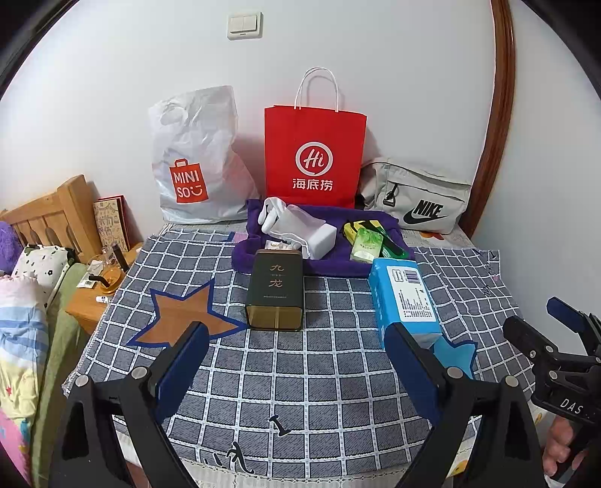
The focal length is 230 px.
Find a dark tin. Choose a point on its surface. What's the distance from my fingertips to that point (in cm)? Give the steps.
Where the fingertips would meet: pixel (296, 320), depth ≈ 13.1 cm
Dark tin: pixel (276, 288), depth ≈ 32.2 cm
Forward = object depth - fingertip depth = 32.2 - 13.1 = 19.1 cm
Right of the fingertips ≈ -2.8 cm
Down from the fingertips ≈ 0.4 cm
Total distance = √(forward² + right² + down²) = √(19.1² + (-2.8)² + 0.4²) = 19.3 cm
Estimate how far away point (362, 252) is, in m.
0.442
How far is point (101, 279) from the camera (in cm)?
39.3
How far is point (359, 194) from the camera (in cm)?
58.3
